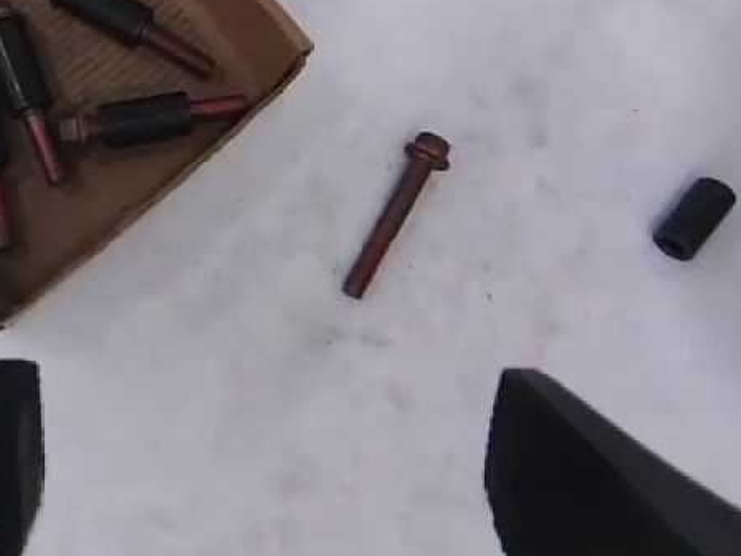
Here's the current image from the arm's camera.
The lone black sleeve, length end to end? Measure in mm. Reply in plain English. About 38 millimeters.
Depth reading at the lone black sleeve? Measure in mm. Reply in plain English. That's 345 millimeters.
